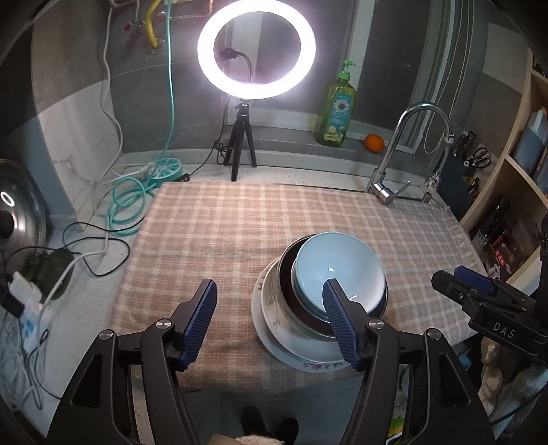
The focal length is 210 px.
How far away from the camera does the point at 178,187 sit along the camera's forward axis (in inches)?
19.04

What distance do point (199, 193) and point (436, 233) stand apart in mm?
674

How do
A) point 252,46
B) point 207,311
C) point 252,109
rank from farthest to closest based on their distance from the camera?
point 252,109 → point 252,46 → point 207,311

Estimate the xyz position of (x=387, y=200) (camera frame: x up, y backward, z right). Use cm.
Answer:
(7.2, -51.2, 32.7)

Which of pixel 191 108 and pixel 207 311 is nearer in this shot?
pixel 207 311

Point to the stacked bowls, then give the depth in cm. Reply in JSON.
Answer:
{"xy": [337, 270], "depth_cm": 23.6}

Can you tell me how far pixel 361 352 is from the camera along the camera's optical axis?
0.065 m

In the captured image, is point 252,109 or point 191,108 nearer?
point 191,108

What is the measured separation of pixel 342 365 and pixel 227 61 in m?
0.673

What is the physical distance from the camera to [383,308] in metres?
0.205

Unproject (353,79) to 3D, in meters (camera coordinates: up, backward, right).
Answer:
(0.504, -0.549, 0.291)

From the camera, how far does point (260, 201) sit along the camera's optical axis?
0.480 m

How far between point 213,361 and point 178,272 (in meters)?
0.162

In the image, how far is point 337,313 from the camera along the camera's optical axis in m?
0.093

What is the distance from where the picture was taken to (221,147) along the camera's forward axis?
53.5 centimetres

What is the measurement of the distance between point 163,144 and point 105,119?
0.223 meters

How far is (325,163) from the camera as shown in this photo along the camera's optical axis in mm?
655

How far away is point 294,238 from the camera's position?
41.2cm
